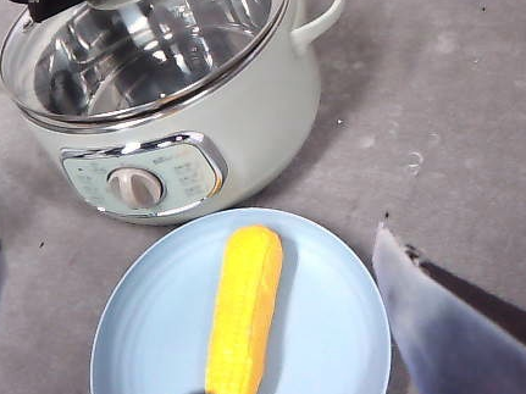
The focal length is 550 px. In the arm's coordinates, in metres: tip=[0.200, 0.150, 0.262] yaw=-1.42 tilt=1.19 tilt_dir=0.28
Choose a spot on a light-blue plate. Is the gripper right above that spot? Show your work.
Light-blue plate: pixel (331, 345)
Going straight down, the gripper lands: below the picture
Gap right in the picture ≈ 0.019 m
Gap up in the picture ≈ 0.087 m
Picture right, in the arm's axes = (cos(yaw), sin(yaw)) = (cos(-1.42), sin(-1.42)) = (0.150, -0.989)
Picture up, in the arm's axes = (-sin(yaw), cos(yaw)) = (0.989, 0.150)
Move = gap right × picture right + gap up × picture up = 0.019 × (0.150, -0.989) + 0.087 × (0.989, 0.150) = (0.089, -0.006) m
Target = tip + move = (0.200, 0.150) + (0.089, -0.006) = (0.289, 0.144) m
Length of the move = √(0.089² + (-0.006)²) = 0.089 m
Lined up (within 0.02 m)? 0.089 ≥ 0.02, so no
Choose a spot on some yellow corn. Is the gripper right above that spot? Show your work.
Yellow corn: pixel (245, 314)
Going straight down, the gripper lands: below the picture
Gap right in the picture ≈ -0.028 m
Gap up in the picture ≈ 0.100 m
Picture right, in the arm's axes = (cos(yaw), sin(yaw)) = (cos(-1.42), sin(-1.42)) = (0.150, -0.989)
Picture up, in the arm's axes = (-sin(yaw), cos(yaw)) = (0.989, 0.150)
Move = gap right × picture right + gap up × picture up = -0.028 × (0.150, -0.989) + 0.100 × (0.989, 0.150) = (0.095, 0.043) m
Target = tip + move = (0.200, 0.150) + (0.095, 0.043) = (0.295, 0.193) m
Length of the move = √(0.095² + 0.043²) = 0.104 m
Lined up (within 0.02 m)? 0.104 ≥ 0.02, so no
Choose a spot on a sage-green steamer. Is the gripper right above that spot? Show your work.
Sage-green steamer: pixel (282, 112)
Going straight down, the gripper lands: below the picture
Gap right in the picture ≈ 0.018 m
Gap up in the picture ≈ 0.230 m
Picture right, in the arm's axes = (cos(yaw), sin(yaw)) = (cos(-1.42), sin(-1.42)) = (0.150, -0.989)
Picture up, in the arm's axes = (-sin(yaw), cos(yaw)) = (0.989, 0.150)
Move = gap right × picture right + gap up × picture up = 0.018 × (0.150, -0.989) + 0.230 × (0.989, 0.150) = (0.230, 0.017) m
Target = tip + move = (0.200, 0.150) + (0.230, 0.017) = (0.430, 0.167) m
Length of the move = √(0.230² + 0.017²) = 0.231 m
Lined up (within 0.02 m)? 0.231 ≥ 0.02, so no
